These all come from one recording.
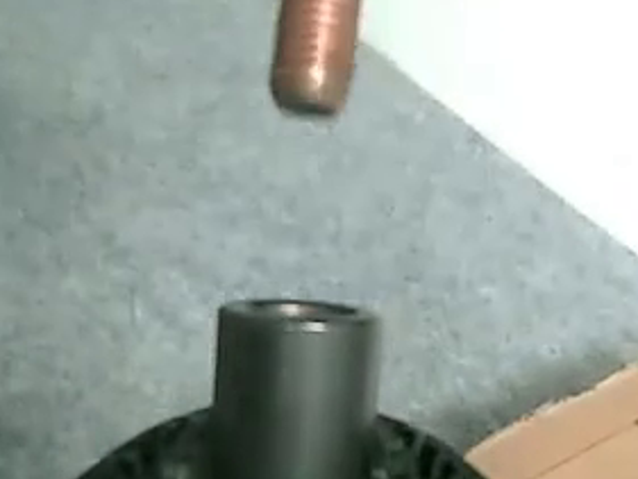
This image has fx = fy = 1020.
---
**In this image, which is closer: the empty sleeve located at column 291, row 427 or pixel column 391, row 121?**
The empty sleeve located at column 291, row 427

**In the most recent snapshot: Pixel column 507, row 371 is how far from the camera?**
Around 44.1 cm

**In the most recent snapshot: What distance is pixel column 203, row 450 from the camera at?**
Around 12.0 cm

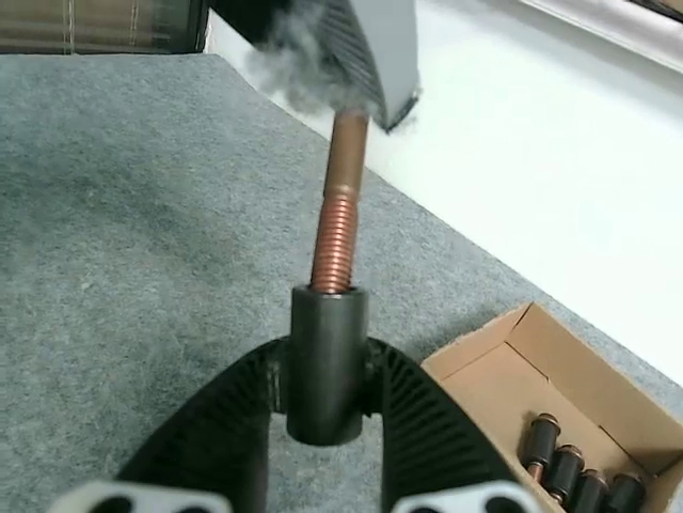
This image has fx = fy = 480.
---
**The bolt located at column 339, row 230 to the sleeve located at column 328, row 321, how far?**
Around 2.3 cm

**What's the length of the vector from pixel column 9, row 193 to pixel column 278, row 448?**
Around 30.9 cm

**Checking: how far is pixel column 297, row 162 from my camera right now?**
Around 59.4 cm

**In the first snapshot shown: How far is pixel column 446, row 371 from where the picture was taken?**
Around 42.7 cm

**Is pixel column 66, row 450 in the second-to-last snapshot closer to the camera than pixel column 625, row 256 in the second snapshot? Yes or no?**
Yes

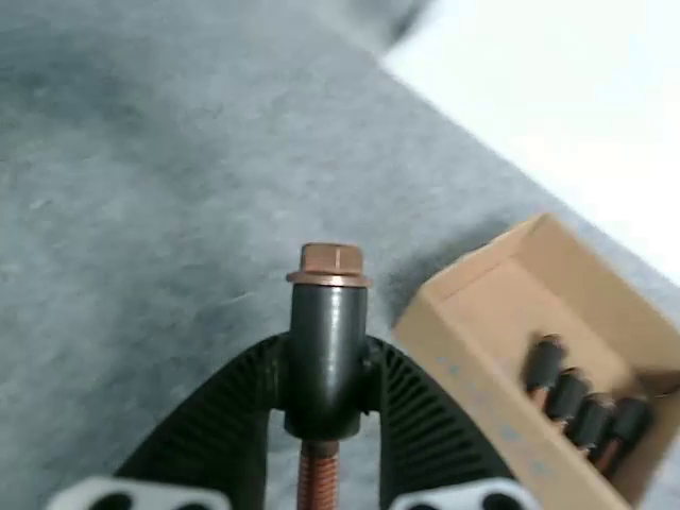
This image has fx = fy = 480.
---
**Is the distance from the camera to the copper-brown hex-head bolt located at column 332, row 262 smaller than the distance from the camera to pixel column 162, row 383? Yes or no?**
Yes

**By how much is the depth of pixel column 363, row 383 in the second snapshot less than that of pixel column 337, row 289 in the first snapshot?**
32.2 cm

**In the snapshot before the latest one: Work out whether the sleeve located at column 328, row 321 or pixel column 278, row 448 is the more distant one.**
Pixel column 278, row 448

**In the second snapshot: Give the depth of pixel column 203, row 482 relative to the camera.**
Around 8.0 cm

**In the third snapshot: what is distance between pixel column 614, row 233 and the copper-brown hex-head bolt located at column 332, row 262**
Around 43.2 cm

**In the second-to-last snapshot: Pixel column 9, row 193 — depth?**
Around 39.7 cm

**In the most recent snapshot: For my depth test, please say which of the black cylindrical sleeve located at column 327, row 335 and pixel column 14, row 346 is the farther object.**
Pixel column 14, row 346

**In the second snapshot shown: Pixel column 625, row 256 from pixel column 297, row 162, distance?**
Around 37.2 cm

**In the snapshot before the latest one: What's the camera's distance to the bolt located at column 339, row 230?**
Around 12.0 cm

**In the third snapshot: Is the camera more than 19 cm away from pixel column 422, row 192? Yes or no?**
Yes

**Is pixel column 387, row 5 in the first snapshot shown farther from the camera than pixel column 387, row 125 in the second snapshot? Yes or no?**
Yes

